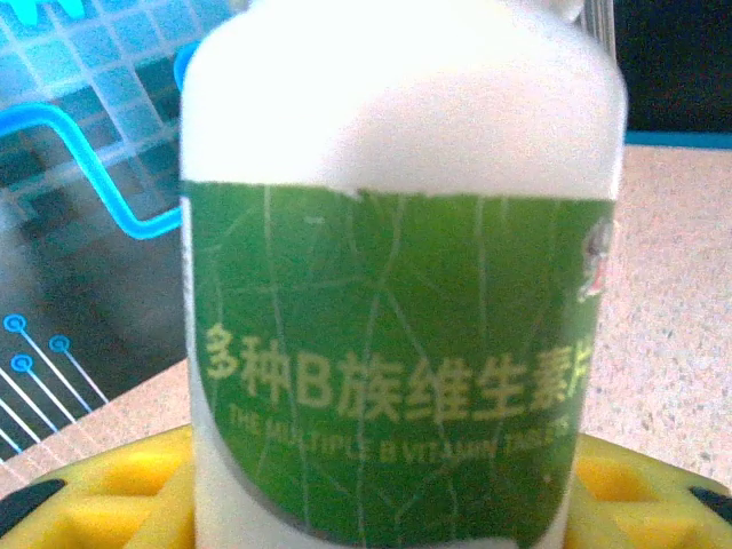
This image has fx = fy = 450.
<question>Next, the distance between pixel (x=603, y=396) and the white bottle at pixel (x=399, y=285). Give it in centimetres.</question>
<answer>About 30.4 centimeters</answer>
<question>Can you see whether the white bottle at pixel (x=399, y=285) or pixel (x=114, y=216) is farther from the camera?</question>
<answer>Pixel (x=114, y=216)</answer>
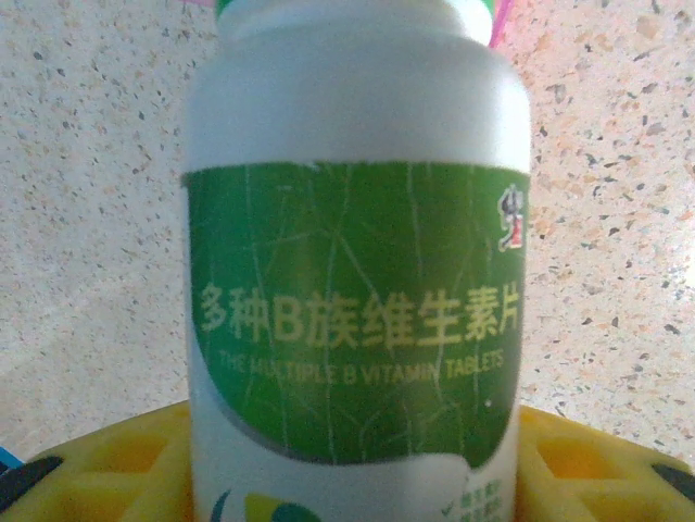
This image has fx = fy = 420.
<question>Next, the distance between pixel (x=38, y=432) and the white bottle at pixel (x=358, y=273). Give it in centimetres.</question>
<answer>About 45.2 centimeters</answer>
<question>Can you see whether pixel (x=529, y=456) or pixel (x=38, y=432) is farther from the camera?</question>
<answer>Pixel (x=38, y=432)</answer>
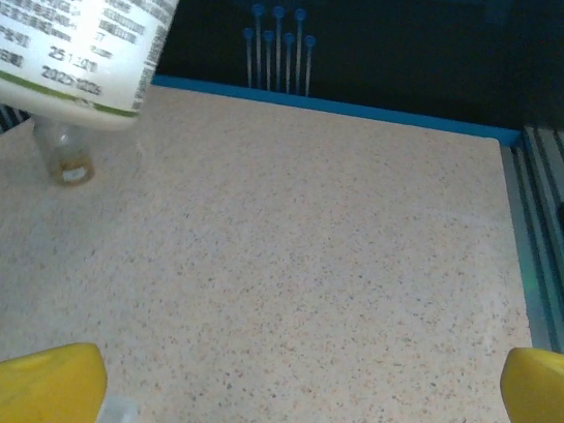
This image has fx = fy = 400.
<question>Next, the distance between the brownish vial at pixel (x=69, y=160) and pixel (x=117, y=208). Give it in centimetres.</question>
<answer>About 8.4 centimeters</answer>
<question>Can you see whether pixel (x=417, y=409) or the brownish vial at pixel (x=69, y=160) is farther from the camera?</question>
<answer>The brownish vial at pixel (x=69, y=160)</answer>
